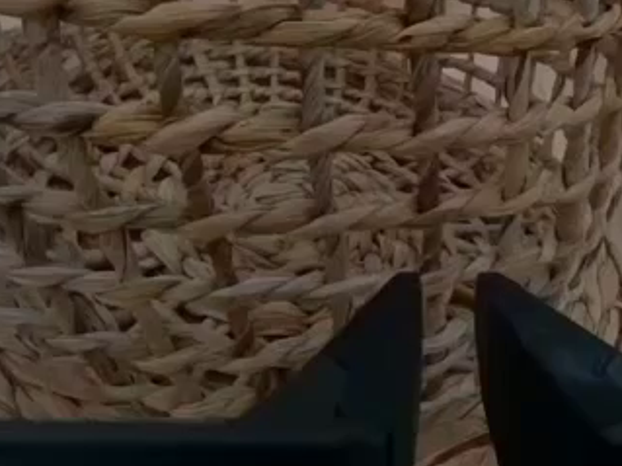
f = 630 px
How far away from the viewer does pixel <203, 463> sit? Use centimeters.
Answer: 3.6 cm
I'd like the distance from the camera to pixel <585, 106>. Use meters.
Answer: 0.164 m
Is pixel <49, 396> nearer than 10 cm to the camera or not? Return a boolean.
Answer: False
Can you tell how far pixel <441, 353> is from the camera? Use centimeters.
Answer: 19.0 cm
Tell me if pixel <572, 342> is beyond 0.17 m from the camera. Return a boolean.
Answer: False
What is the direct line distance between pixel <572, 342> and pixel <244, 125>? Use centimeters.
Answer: 8.2 cm
